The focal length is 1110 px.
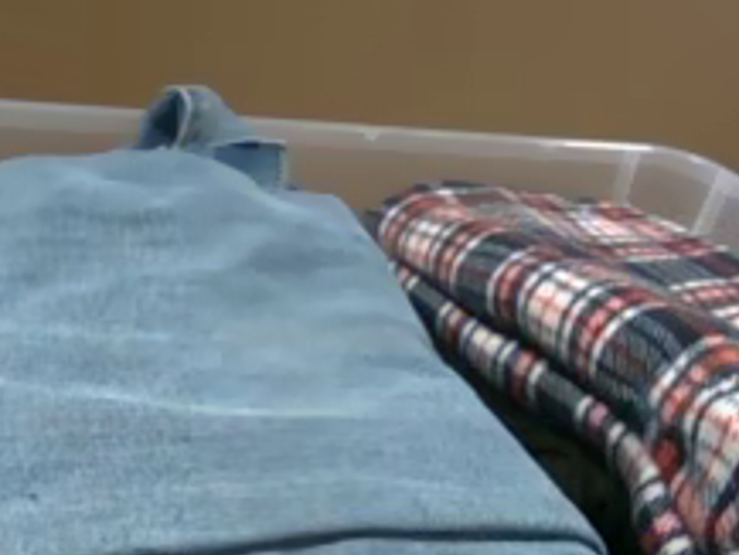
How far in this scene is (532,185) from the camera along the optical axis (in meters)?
0.470

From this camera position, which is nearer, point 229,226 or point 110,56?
point 229,226

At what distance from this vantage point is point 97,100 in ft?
1.966

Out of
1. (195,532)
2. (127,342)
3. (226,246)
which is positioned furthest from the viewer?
(226,246)

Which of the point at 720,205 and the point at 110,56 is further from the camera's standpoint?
the point at 110,56

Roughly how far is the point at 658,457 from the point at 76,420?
0.143m

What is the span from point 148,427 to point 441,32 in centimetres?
45.8

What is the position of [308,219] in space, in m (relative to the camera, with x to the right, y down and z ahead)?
(-0.020, -0.017, 0.342)

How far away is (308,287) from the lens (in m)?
0.317

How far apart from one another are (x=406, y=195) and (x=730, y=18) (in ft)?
1.260

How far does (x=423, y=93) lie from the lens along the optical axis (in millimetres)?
669

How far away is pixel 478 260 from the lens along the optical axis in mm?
356

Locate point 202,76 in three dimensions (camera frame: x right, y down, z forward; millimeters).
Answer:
(-93, -109, 613)

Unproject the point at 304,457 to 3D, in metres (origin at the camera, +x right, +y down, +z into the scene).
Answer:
(-0.014, 0.039, 0.239)

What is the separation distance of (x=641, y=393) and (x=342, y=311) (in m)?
0.081

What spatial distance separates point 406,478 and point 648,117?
0.539 meters

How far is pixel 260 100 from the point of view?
63.4cm

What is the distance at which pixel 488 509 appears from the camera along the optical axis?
9.31 inches

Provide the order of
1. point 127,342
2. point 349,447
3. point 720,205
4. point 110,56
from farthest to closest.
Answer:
point 110,56 → point 720,205 → point 127,342 → point 349,447

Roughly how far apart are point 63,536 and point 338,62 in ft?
1.549

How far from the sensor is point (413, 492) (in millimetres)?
234

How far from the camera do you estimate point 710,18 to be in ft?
2.341

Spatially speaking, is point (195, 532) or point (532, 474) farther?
point (532, 474)
